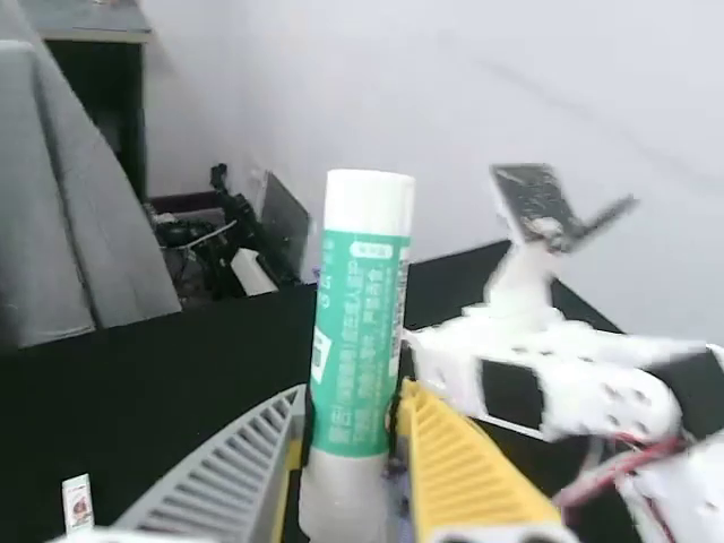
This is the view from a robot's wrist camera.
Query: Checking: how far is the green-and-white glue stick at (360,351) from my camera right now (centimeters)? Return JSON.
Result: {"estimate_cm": 13.9}
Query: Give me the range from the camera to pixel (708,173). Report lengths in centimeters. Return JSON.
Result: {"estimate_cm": 59.0}
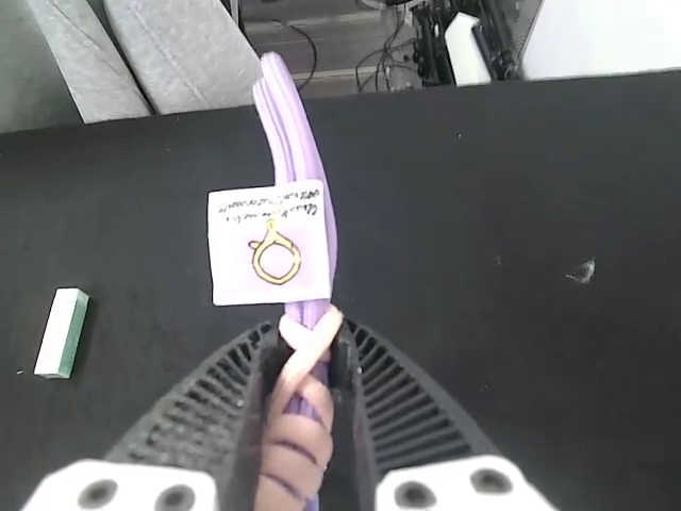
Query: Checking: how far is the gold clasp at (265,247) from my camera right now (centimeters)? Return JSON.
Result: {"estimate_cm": 13.5}
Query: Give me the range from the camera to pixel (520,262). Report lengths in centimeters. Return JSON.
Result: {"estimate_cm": 33.8}
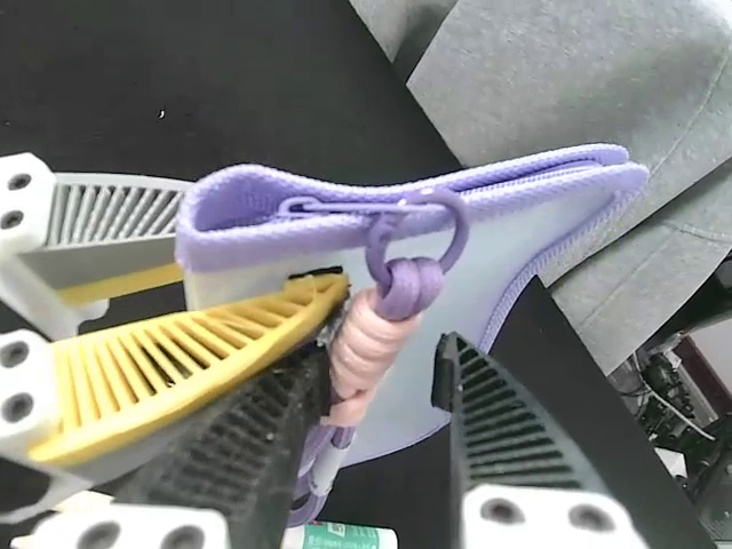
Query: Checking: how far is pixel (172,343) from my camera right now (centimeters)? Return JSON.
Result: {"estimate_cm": 11.7}
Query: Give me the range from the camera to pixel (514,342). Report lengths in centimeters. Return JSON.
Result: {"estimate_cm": 46.4}
